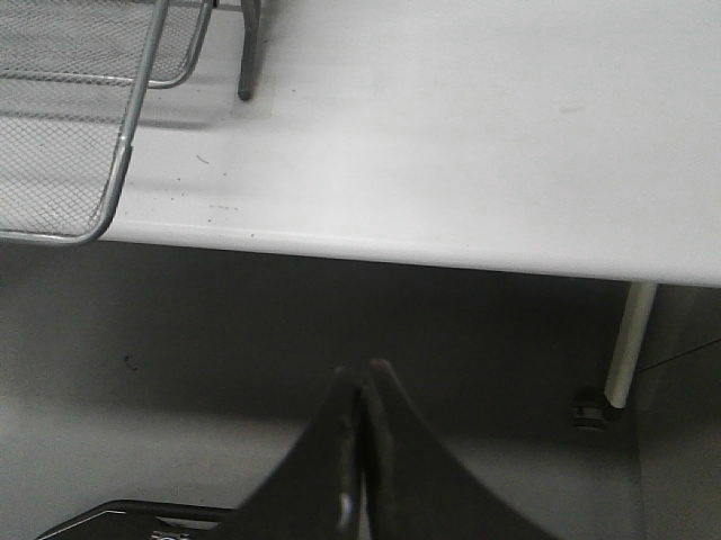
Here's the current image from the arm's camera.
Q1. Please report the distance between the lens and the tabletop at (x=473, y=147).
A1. 40.3 cm.

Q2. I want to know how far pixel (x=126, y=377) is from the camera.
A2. 106.4 cm.

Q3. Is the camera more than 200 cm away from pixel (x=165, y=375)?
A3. No.

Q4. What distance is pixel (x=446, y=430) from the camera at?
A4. 101.0 cm.

